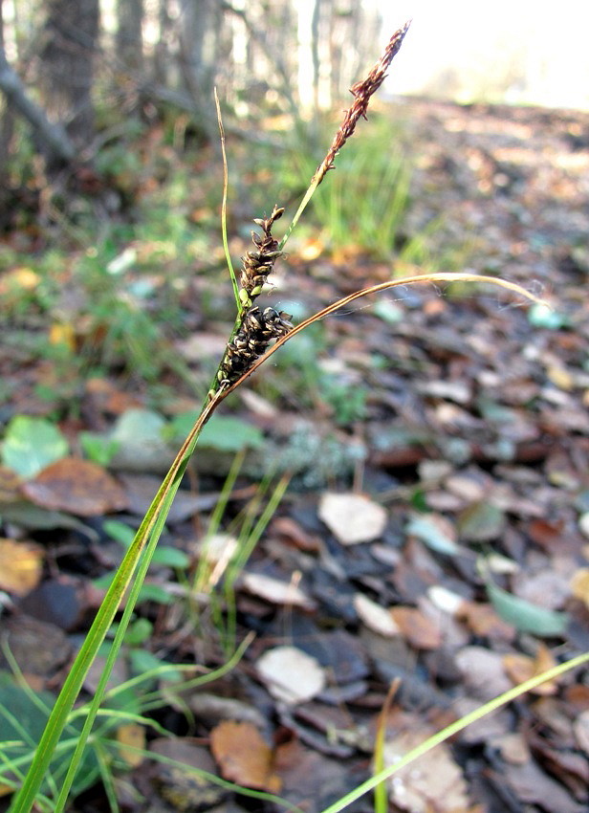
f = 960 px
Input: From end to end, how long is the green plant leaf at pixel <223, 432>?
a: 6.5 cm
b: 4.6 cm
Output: b: 4.6 cm
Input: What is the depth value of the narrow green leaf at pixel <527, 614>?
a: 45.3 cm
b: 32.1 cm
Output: a: 45.3 cm
